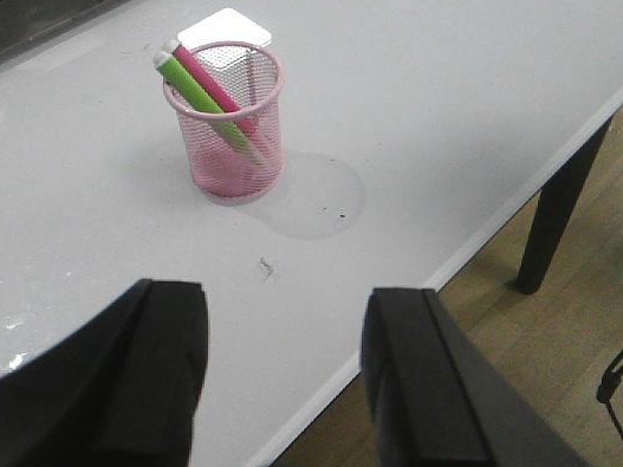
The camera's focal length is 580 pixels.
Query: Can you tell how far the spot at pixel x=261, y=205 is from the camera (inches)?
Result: Around 18.7 in
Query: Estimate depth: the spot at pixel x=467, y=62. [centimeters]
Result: Around 57.6 cm
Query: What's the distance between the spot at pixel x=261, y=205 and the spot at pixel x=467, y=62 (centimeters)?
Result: Around 26.6 cm
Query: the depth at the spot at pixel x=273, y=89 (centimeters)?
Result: Around 41.2 cm
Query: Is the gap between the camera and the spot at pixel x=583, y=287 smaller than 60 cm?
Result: No
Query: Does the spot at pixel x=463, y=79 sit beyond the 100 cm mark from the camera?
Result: No
